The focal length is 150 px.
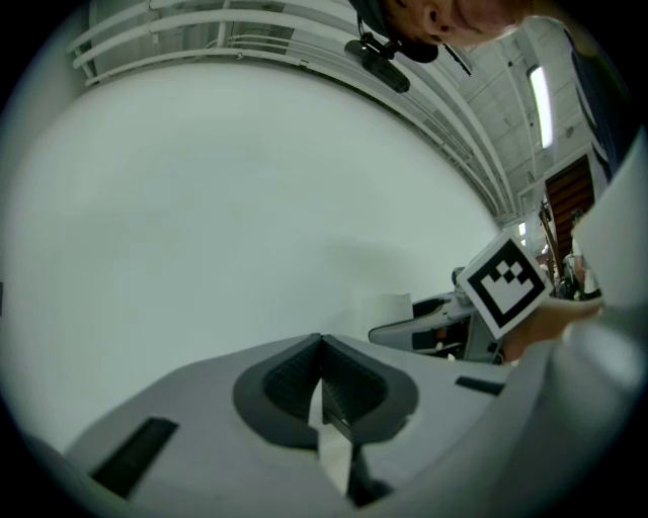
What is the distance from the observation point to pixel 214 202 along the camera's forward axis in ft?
0.613

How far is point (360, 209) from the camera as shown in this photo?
0.960 feet

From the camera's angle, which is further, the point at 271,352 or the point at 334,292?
the point at 334,292

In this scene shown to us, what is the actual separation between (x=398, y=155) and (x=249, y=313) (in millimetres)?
645

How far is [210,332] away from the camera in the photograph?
148 mm

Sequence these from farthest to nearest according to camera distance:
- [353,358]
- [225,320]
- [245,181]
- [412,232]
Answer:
[412,232] → [245,181] → [225,320] → [353,358]

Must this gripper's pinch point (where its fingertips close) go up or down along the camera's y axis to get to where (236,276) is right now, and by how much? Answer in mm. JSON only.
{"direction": "up", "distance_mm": 31}

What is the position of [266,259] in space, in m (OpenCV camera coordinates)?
(-0.080, 0.000, 0.199)

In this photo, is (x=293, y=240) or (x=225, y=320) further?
(x=293, y=240)

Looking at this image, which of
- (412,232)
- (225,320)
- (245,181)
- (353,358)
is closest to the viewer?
(353,358)

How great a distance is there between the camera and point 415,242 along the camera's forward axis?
1.121 ft

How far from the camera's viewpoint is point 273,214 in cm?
21.9

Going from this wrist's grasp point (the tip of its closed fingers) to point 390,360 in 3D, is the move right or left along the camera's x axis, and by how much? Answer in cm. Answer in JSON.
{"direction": "right", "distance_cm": 2.5}

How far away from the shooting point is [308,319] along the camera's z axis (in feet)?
0.657

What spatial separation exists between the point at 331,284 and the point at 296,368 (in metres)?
0.157

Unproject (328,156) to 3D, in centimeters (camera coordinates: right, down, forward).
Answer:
(0.7, -23.1, 30.4)

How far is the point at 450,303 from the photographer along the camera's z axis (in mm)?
152

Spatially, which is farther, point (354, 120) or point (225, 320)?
point (354, 120)

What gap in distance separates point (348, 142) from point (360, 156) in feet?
0.187

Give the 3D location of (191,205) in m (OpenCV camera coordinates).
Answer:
(-0.192, -0.077, 0.172)

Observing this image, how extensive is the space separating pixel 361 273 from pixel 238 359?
0.221 metres

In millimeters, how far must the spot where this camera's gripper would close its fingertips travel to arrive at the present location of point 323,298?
107

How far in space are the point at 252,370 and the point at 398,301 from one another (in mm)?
171

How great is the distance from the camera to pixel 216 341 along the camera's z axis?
148mm

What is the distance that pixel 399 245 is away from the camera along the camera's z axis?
31.2cm

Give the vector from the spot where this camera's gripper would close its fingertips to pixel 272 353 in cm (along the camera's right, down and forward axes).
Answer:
(-3.6, -0.2, -3.7)

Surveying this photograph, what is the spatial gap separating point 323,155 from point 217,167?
0.707 ft
